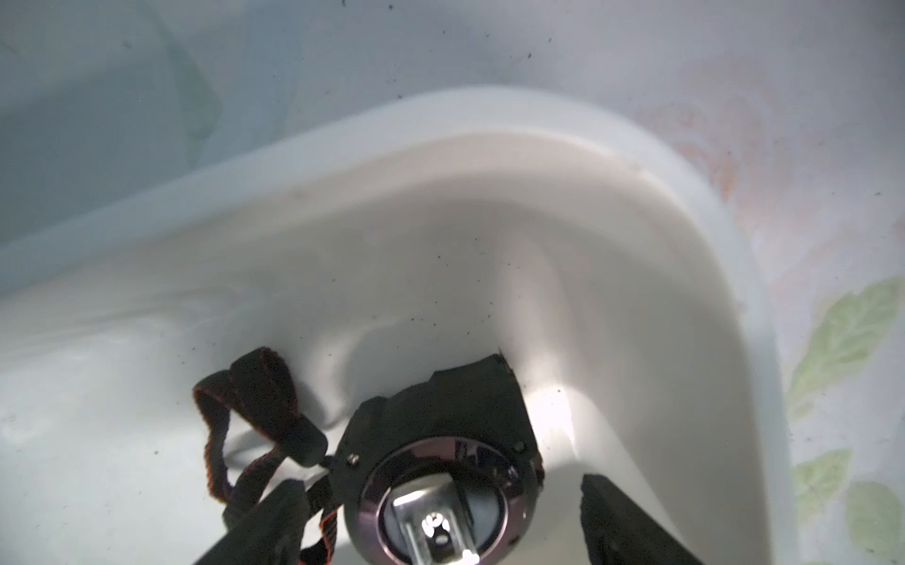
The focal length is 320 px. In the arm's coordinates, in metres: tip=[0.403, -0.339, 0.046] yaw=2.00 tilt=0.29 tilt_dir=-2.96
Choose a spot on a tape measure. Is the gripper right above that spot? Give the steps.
Tape measure: pixel (440, 439)
Spot straight below the gripper: (442, 482)
Error right in the image ~ -0.001 m
Error up in the image ~ 0.016 m
Image right, in the arm's axes = (cos(yaw), sin(yaw)) = (cos(2.00), sin(2.00)) = (-0.416, 0.909)
Image up, in the arm's axes = (-sin(yaw), cos(yaw)) = (-0.909, -0.416)
Move = error right * image right + error up * image up = -0.001 * (-0.416, 0.909) + 0.016 * (-0.909, -0.416) = (-0.014, -0.008) m
Goal = tip + move = (0.403, -0.339) + (-0.014, -0.008) = (0.389, -0.347) m
Length of the move = sqrt((-0.014)**2 + (-0.008)**2) = 0.016 m
Lined up (within 0.02 m)? 0.016 < 0.02, so yes
